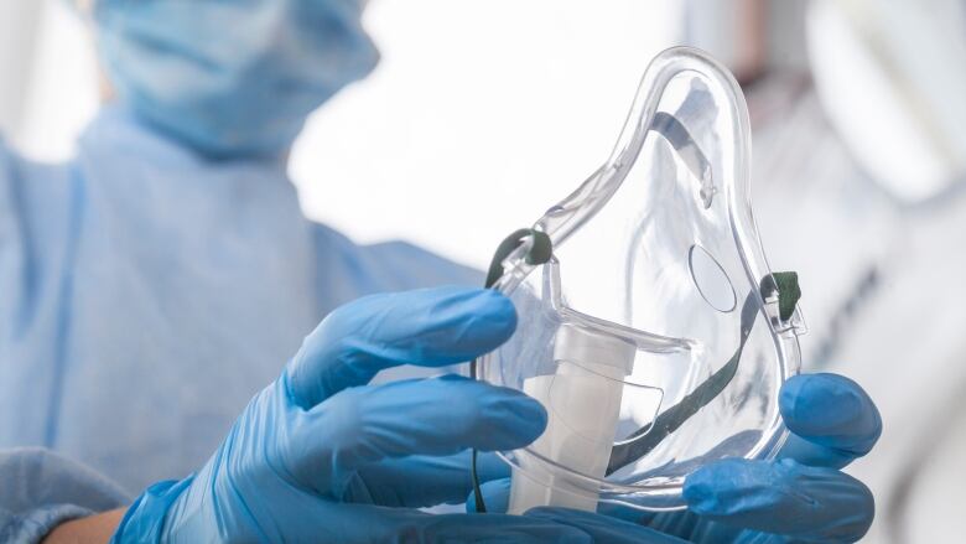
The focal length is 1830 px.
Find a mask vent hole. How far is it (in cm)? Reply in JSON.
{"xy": [711, 280], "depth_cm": 51.9}
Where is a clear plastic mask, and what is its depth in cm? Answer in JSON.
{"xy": [648, 309], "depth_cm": 51.6}
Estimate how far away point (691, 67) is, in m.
0.529
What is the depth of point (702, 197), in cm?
52.4
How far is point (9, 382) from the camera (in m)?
0.659
